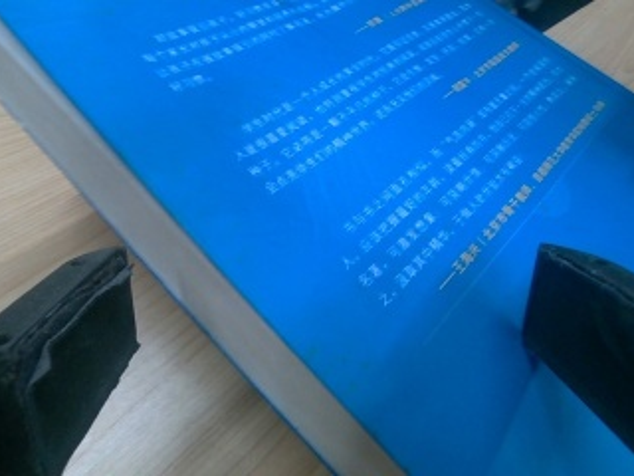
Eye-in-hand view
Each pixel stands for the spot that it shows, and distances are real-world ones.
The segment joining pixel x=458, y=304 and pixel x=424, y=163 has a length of 4.5 cm.
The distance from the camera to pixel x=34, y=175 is 20.4 cm.
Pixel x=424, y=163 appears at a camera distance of 12.7 cm.
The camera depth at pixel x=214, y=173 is 9.8 cm.
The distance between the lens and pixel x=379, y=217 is 10.6 cm.
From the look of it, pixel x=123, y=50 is 11.5 cm from the camera.
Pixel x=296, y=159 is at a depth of 11.0 cm.
